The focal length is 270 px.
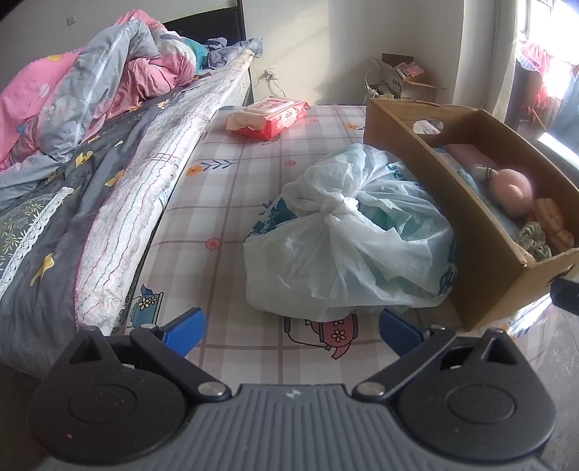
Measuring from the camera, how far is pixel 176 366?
6.7cm

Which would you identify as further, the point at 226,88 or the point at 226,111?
the point at 226,88

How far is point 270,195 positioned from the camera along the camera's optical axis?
397 millimetres

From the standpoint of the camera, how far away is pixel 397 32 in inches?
54.08

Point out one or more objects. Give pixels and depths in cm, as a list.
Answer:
- red wipes pack [270,116]: 49.7 cm
- knotted plastic bag [347,236]: 21.6 cm
- checked mattress cover [232,188]: 41.3 cm

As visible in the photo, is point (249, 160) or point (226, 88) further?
point (226, 88)

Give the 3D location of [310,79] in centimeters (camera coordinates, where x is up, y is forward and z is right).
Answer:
(122.7, 169.6, 12.4)

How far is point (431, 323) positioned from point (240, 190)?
0.326 m

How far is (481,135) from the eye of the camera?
0.425m

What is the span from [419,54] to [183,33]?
166.7 centimetres

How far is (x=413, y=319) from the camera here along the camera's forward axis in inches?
9.92

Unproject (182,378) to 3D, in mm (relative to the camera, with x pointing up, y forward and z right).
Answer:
(-35, 62, -30)

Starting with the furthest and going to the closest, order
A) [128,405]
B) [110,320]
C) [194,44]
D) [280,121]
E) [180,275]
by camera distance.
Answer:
[194,44] → [280,121] → [180,275] → [110,320] → [128,405]

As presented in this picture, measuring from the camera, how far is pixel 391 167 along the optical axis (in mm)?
266

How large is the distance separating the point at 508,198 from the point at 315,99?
184.7 centimetres

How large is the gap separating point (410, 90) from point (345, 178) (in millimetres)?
1677

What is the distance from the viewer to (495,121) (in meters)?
0.371

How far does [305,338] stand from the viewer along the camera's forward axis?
0.249 meters
